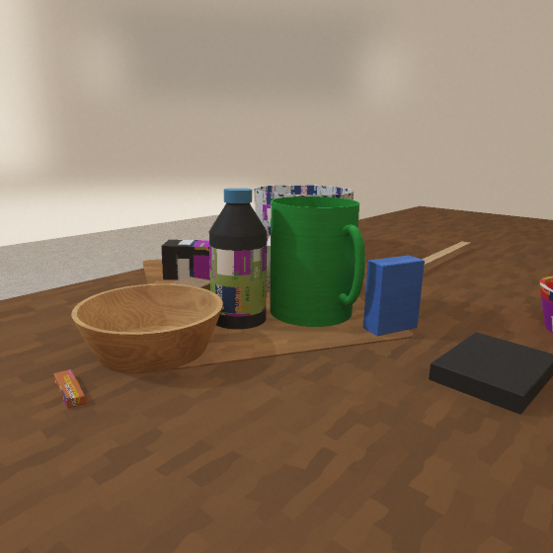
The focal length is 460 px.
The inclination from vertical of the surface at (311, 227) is 0 deg.
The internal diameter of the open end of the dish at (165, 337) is 13 cm.
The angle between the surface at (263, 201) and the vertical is 2 deg.
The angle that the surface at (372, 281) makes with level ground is 90 deg.
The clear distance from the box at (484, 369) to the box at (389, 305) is 6 cm.
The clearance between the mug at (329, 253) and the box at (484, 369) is 11 cm.
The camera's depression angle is 16 deg.
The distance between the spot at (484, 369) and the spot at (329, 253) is 19 cm.
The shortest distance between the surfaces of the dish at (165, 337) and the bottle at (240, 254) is 1 cm.
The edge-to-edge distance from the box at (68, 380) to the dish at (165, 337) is 2 cm.
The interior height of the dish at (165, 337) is 4 cm.
